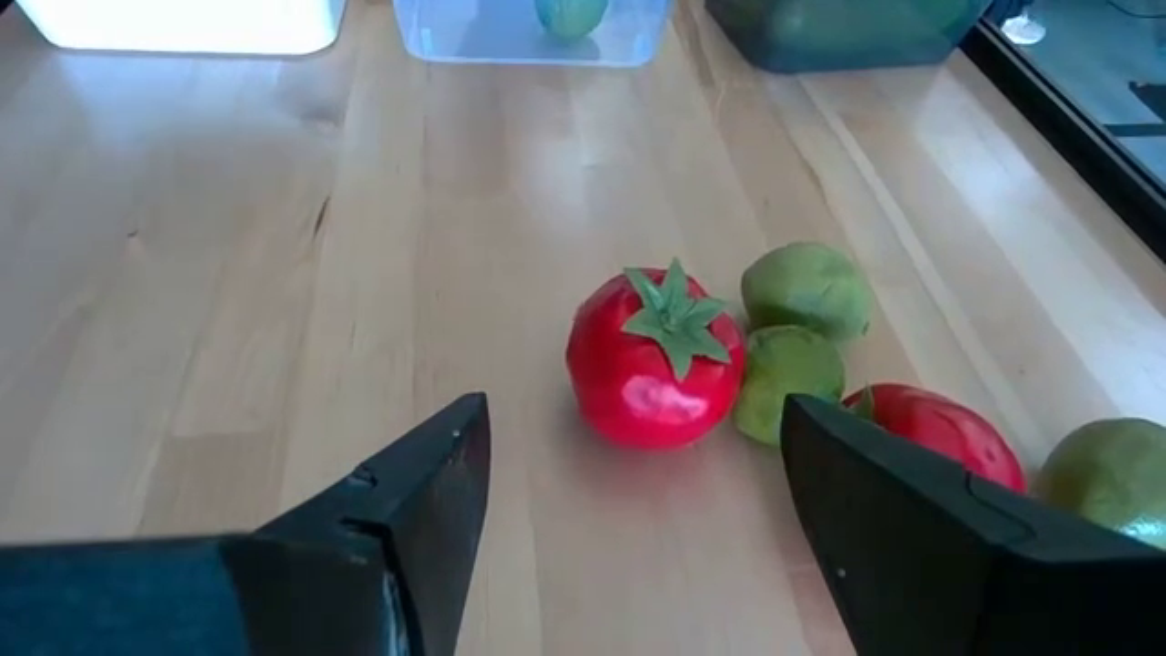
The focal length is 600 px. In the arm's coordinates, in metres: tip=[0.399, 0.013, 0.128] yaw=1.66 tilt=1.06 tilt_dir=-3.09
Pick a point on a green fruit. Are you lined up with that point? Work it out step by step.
Green fruit: at (804, 285)
Spot straight below the gripper: (584, 617)
Error right in the image: about 0.094 m
Error up in the image: about 0.130 m
Image right, in the arm's axes = (cos(yaw), sin(yaw)) = (cos(1.66), sin(1.66)) = (-0.089, 0.996)
Image up, in the arm's axes = (-sin(yaw), cos(yaw)) = (-0.996, -0.089)
Move = error right * image right + error up * image up = 0.094 * (-0.089, 0.996) + 0.130 * (-0.996, -0.089) = (-0.138, 0.082) m
Target = tip + move = (0.399, 0.013) + (-0.138, 0.082) = (0.261, 0.095) m
Distance to move = sqrt((-0.138)^2 + 0.082^2) = 0.161 m
Lined up (within 0.02 m)? 0.161 >= 0.02, so no
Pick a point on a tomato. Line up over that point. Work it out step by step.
Tomato: at (658, 343)
Spot straight below the gripper: (584, 617)
Error right in the image: about 0.019 m
Error up in the image: about 0.072 m
Image right, in the arm's axes = (cos(yaw), sin(yaw)) = (cos(1.66), sin(1.66)) = (-0.089, 0.996)
Image up, in the arm's axes = (-sin(yaw), cos(yaw)) = (-0.996, -0.089)
Move = error right * image right + error up * image up = 0.019 * (-0.089, 0.996) + 0.072 * (-0.996, -0.089) = (-0.073, 0.013) m
Target = tip + move = (0.399, 0.013) + (-0.073, 0.013) = (0.326, 0.026) m
Distance to move = sqrt((-0.073)^2 + 0.013^2) = 0.074 m
Already lined up (within 0.02 m)? 0.074 >= 0.02, so no
